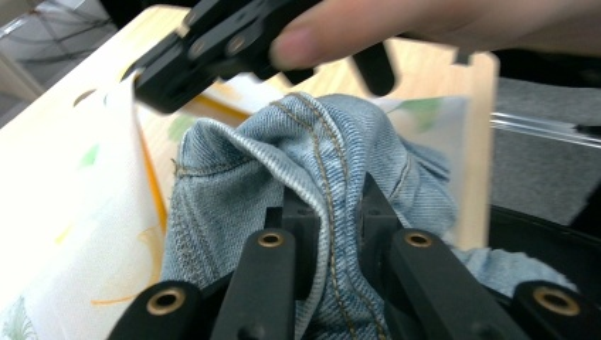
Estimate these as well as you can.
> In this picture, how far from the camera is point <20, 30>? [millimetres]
approx. 1785 mm
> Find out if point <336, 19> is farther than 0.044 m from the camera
yes
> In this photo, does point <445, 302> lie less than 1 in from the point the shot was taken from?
no
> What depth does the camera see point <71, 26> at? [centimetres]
approx. 178.7 cm
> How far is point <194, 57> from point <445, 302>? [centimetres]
approx. 13.1 cm
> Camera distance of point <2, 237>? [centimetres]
approx. 31.4 cm
